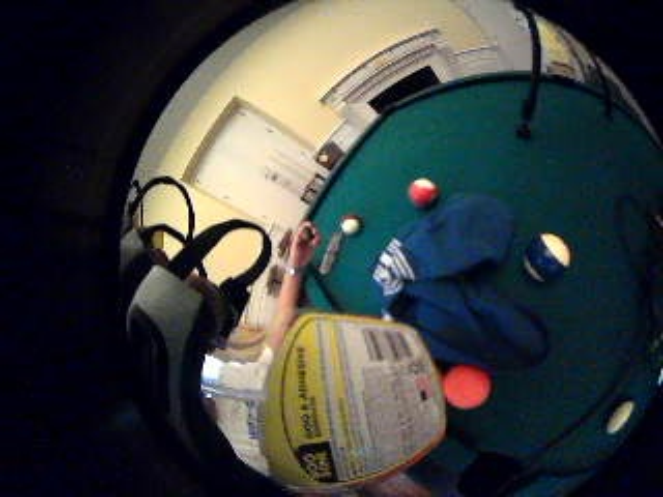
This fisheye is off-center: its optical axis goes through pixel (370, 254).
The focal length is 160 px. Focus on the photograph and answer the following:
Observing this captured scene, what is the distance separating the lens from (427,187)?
288mm

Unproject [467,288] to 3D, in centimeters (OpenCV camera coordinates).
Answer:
(12.0, 4.4, 17.4)

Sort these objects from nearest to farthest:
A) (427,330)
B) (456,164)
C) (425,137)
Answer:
(427,330), (456,164), (425,137)

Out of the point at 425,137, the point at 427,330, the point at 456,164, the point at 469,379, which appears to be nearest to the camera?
the point at 469,379

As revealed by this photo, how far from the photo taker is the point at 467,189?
0.870 ft

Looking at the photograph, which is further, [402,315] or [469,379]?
[402,315]

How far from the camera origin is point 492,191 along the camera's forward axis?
225 mm

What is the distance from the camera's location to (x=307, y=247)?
50.3 centimetres

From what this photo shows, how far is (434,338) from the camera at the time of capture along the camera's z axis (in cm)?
17.1

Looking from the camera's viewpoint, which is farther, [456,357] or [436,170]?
[436,170]

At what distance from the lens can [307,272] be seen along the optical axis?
51.8 cm

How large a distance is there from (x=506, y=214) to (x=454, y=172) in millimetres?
177

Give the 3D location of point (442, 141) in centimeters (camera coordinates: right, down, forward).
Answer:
(21.2, -33.3, 37.2)

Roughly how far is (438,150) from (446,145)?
1.07 inches

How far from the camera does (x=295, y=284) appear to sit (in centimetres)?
48.2

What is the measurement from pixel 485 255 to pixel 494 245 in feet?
0.077

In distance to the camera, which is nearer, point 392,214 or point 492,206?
point 492,206

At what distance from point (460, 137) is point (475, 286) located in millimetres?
412

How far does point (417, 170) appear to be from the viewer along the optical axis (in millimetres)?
393

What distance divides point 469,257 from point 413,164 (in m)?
0.369

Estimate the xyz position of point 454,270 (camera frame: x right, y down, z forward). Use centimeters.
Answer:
(9.9, 1.9, 17.0)

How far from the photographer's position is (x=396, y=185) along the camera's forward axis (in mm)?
428

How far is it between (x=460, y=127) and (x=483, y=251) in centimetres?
44.0
